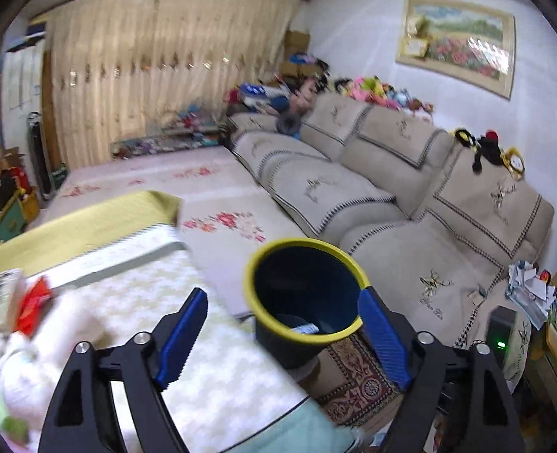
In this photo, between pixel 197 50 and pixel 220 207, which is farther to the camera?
pixel 197 50

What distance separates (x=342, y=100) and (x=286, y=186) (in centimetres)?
109.2

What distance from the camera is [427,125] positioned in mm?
1171

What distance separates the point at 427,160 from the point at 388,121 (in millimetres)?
422

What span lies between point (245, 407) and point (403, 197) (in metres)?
1.437

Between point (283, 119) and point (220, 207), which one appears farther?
point (283, 119)

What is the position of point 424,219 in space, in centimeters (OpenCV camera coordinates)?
(84.7, -4.8, 112.9)

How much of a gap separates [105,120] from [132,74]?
63.2 cm

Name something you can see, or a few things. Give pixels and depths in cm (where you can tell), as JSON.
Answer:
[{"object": "flowered mat", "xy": [216, 197], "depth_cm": 153.3}, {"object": "green light", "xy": [501, 345]}, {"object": "table", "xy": [216, 375], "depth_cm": 21.1}, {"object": "red wrapper", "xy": [32, 304]}, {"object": "blue-and-white wrapper", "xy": [305, 328]}]

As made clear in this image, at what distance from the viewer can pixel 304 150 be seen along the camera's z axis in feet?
5.881

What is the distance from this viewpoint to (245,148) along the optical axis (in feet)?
6.275

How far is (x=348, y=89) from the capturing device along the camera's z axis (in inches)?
70.44

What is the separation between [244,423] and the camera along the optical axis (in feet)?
0.555

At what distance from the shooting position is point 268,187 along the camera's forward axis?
64.34 inches

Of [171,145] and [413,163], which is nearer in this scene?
[413,163]

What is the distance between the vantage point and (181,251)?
0.356 m

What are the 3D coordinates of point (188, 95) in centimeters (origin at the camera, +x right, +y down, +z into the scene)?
(-110.9, -161.9, 232.6)

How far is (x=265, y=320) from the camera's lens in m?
0.309
